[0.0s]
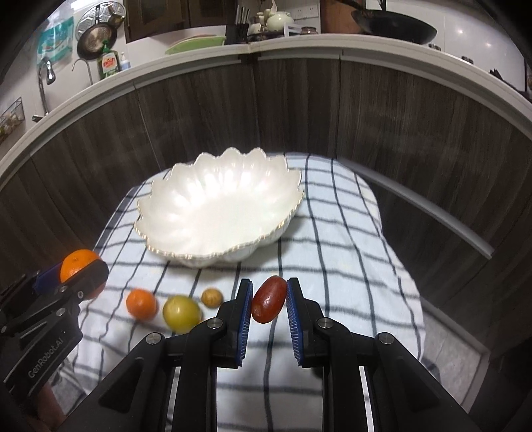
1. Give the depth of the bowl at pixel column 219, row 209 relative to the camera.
14.7 in
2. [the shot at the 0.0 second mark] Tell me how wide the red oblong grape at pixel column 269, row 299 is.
0.7 in
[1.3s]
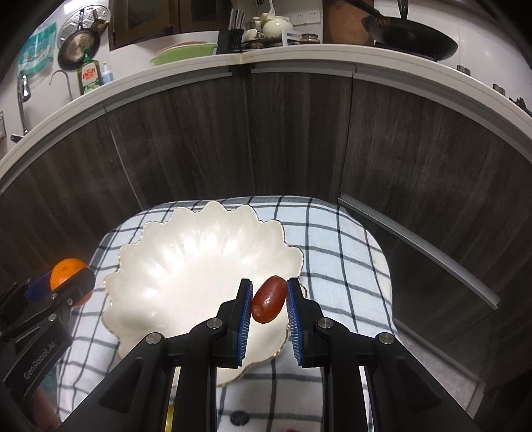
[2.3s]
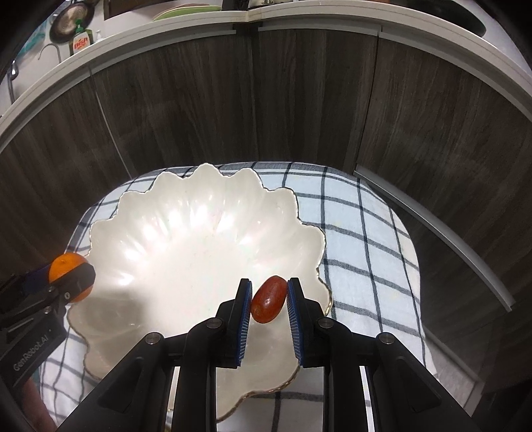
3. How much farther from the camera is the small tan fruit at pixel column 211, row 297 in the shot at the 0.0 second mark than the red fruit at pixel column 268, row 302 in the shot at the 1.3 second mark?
5.0 in
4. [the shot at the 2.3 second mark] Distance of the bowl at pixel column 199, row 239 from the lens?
10.2 in
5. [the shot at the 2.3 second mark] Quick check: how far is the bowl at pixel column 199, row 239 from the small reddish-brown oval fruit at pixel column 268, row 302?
7.0 in
